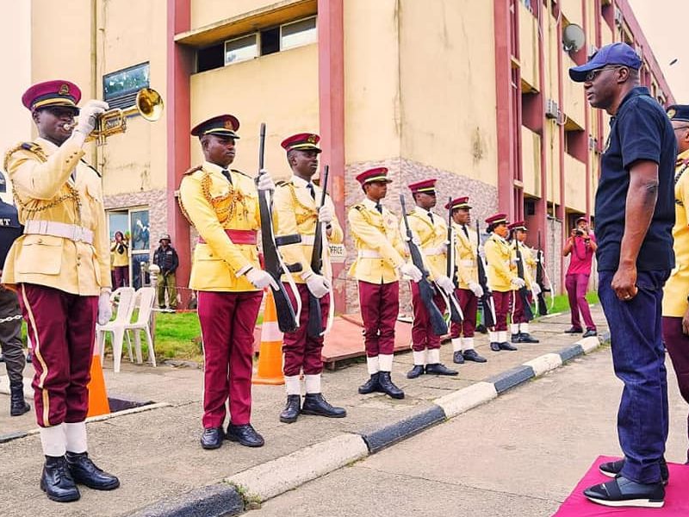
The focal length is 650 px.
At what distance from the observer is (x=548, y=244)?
21.1 metres

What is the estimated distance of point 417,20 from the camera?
525 inches

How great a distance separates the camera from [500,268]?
1010cm

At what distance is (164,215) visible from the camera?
1666 centimetres

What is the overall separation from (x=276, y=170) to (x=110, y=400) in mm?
8894

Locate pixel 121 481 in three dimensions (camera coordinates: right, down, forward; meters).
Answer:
(-1.31, 1.30, 3.84)

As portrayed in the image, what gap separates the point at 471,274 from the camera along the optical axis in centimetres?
922

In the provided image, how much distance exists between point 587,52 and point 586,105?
78.5 inches

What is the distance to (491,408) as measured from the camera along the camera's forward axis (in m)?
6.23

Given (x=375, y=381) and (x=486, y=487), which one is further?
(x=375, y=381)

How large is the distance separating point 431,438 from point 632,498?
2.27 metres

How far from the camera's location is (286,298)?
4.87 metres

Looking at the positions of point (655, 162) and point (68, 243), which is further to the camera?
point (68, 243)

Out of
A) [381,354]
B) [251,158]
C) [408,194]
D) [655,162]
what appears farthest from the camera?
[251,158]

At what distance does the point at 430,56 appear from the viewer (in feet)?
45.4

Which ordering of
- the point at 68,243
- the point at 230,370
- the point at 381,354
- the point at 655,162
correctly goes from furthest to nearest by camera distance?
the point at 381,354 → the point at 230,370 → the point at 68,243 → the point at 655,162

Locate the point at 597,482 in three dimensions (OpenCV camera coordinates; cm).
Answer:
(130, 115, 332)

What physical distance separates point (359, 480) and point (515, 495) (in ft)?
3.22

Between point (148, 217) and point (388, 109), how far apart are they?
7.84 m

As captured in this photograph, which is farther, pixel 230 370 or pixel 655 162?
pixel 230 370

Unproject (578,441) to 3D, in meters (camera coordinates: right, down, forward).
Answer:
(1.78, 1.40, 4.95)

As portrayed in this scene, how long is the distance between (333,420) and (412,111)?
8.89 m

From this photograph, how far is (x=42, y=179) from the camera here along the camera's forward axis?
355cm
